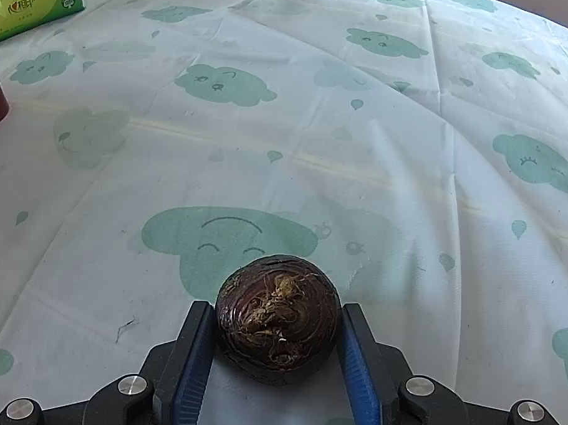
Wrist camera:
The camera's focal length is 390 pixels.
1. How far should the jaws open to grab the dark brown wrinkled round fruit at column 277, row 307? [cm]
3.6
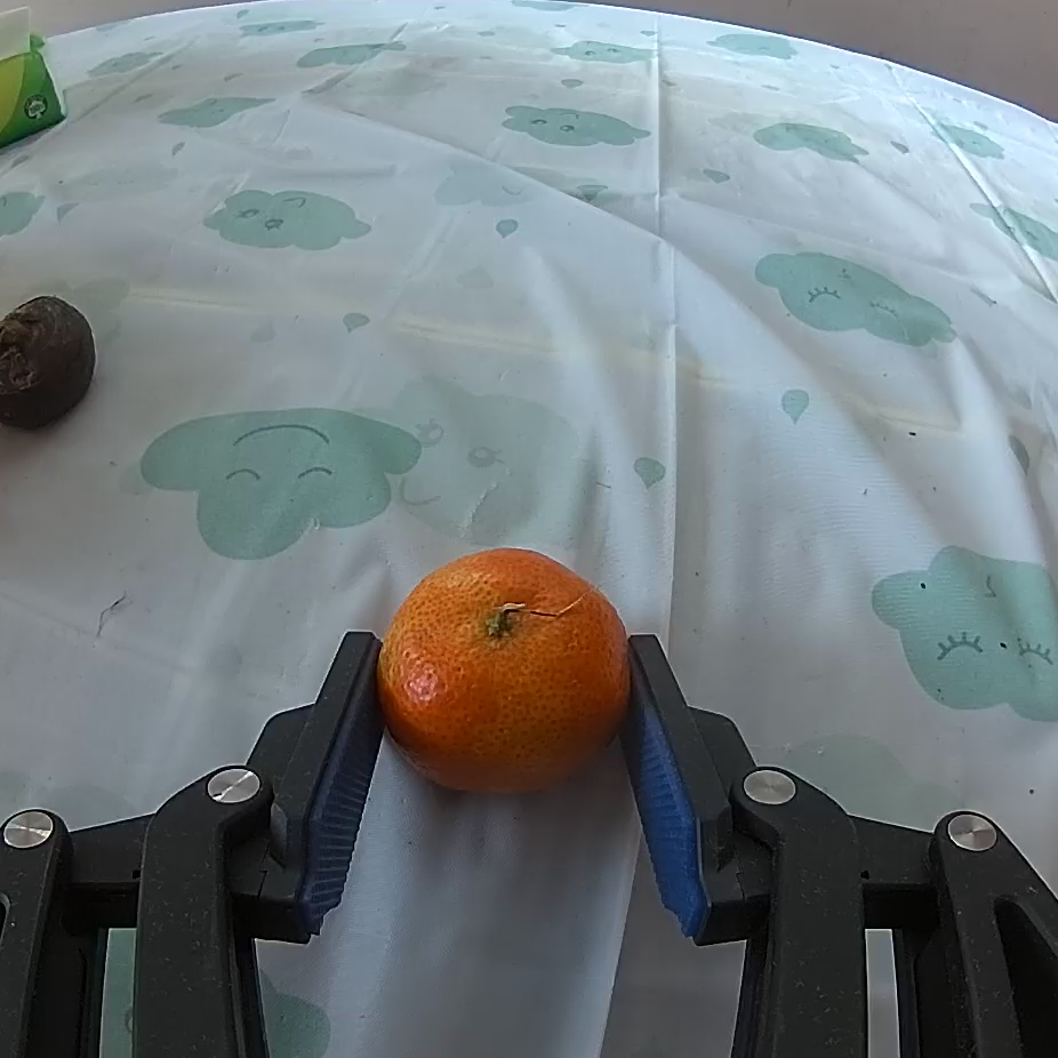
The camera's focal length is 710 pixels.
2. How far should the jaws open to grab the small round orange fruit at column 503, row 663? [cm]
3.9
